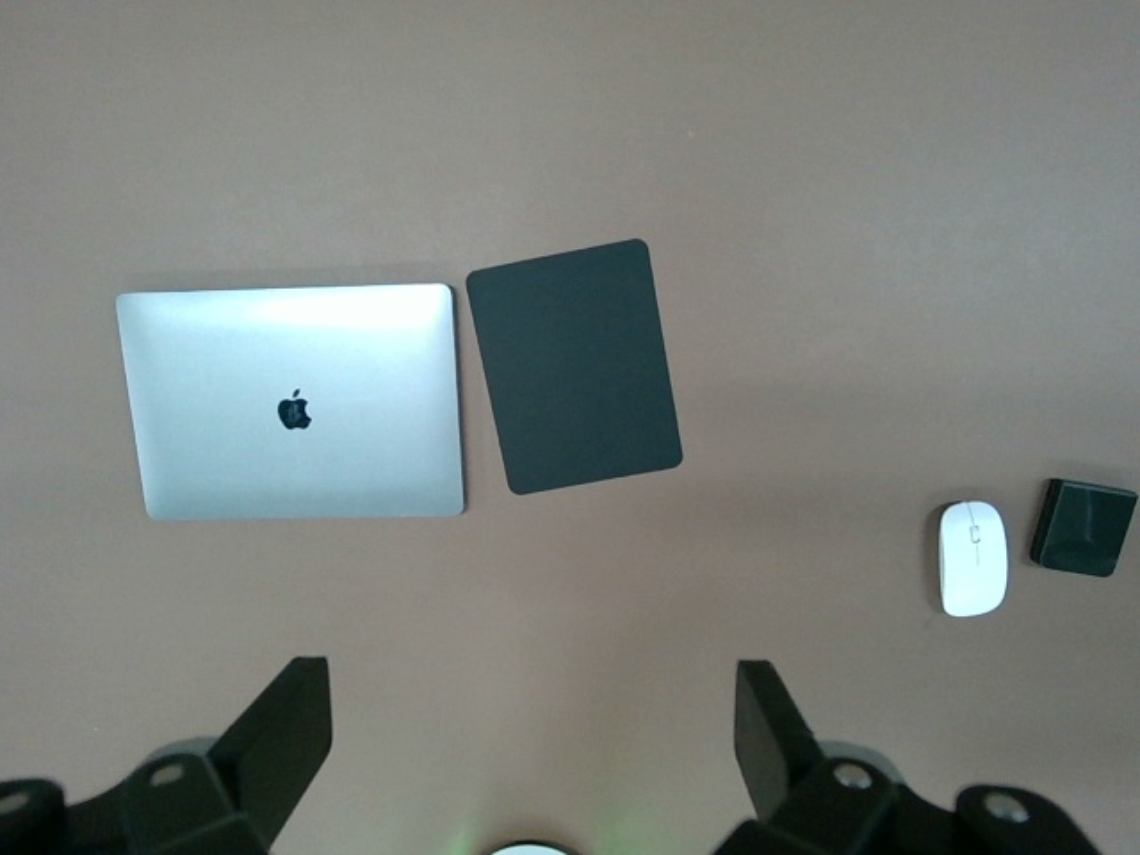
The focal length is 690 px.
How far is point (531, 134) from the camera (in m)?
0.59
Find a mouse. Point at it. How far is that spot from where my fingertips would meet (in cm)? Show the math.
Where the fingertips would meet: pixel (532, 696), depth ≈ 16.4 cm
Mouse: pixel (971, 533), depth ≈ 62.6 cm
Ahead = object depth − fingertip depth = 62.6 − 16.4 = 46.2 cm
Right of the fingertips ≈ 37.2 cm
Down from the fingertips ≈ 2.7 cm
Distance = √(ahead² + right² + down²) = √(46.2² + 37.2² + 2.7²) = 59.4 cm
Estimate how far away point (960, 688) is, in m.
0.68
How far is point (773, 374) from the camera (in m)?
0.62
